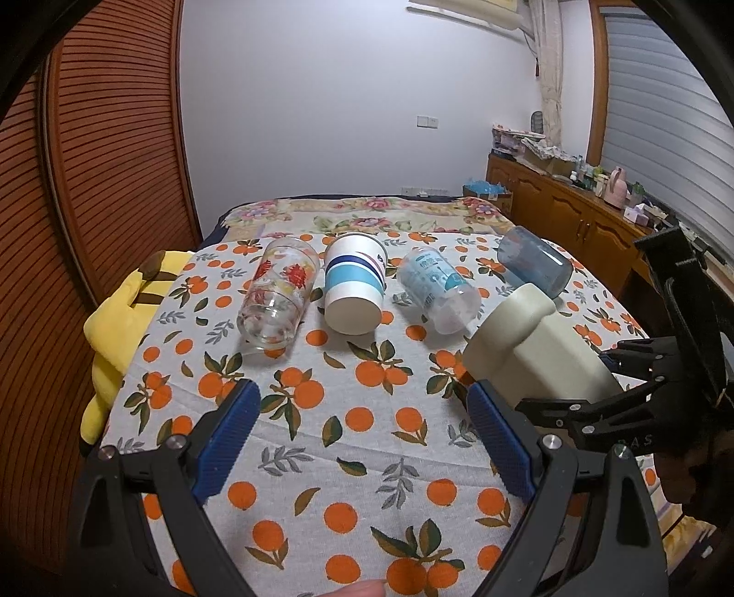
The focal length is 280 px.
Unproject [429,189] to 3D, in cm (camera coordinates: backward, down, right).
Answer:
(-220.6, -97.6, 54.1)

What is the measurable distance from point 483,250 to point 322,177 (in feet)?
6.249

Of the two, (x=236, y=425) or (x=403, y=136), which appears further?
(x=403, y=136)

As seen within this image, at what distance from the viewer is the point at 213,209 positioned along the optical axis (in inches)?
78.67

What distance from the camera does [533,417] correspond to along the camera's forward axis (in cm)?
14.9

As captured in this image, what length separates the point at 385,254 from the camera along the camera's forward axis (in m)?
0.298

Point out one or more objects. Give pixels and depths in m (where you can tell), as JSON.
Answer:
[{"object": "flowered blanket", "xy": [367, 213], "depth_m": 1.248}, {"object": "clear printed plastic cup", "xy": [436, 289]}, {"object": "striped paper cup", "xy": [353, 289], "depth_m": 0.240}, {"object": "yellow plush", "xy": [117, 316]}, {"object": "wooden cabinet", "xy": [573, 215], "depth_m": 1.267}, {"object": "orange-print cloth", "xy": [367, 459], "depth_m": 0.174}]

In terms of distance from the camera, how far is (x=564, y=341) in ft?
0.504

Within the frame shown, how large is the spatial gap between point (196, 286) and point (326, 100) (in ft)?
6.447

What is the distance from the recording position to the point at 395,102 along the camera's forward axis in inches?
67.22

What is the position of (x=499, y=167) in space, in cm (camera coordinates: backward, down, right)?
(-192.1, -112.4, 110.1)

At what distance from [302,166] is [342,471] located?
7.130ft

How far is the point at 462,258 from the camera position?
0.397 meters

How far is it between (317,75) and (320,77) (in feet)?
0.101

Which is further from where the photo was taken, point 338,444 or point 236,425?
point 338,444

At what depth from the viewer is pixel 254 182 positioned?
194.0cm

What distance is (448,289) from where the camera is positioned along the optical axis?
246 millimetres

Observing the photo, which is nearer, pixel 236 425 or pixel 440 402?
pixel 236 425
